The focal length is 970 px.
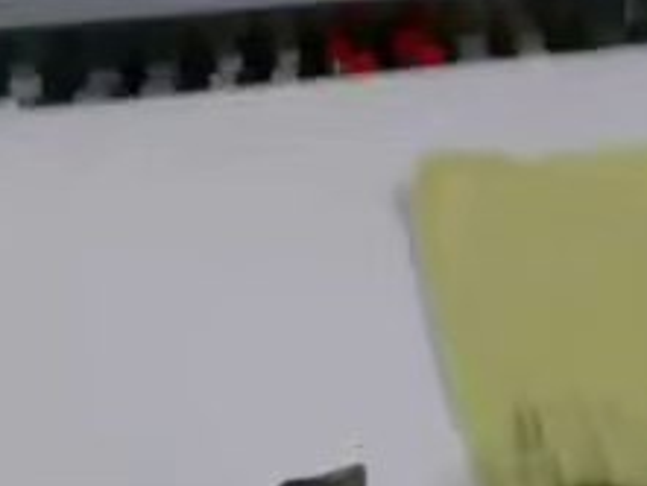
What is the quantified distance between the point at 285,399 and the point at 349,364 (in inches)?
0.97

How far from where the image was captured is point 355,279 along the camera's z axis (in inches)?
14.37

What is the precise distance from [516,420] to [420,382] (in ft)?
0.121

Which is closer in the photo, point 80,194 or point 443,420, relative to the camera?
point 443,420

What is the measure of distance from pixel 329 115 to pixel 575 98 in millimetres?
124

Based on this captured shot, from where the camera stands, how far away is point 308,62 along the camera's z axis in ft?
3.852

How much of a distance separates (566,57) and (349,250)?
0.210m

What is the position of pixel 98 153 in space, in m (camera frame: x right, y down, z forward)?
(-0.102, -0.041, 0.476)

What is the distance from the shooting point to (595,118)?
45.4cm

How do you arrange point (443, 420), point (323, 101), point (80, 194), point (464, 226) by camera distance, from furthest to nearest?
point (323, 101) > point (80, 194) > point (464, 226) > point (443, 420)

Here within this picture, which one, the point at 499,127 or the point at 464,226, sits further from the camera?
the point at 499,127

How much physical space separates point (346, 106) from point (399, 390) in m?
0.220

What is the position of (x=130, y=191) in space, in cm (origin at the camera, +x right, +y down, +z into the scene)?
(-8.1, -2.2, 44.2)

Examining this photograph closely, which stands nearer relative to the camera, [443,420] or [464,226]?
[443,420]

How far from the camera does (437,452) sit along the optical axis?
280 millimetres

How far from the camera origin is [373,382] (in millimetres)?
312

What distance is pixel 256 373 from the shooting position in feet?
1.065

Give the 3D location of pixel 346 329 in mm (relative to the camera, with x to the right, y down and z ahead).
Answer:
(9, 30, 339)

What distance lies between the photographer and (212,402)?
0.314 m

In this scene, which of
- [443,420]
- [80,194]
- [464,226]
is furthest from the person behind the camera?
[80,194]

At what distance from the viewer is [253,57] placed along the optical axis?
1203 millimetres

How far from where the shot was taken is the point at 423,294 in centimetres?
35.0

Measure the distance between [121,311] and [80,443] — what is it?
67 millimetres
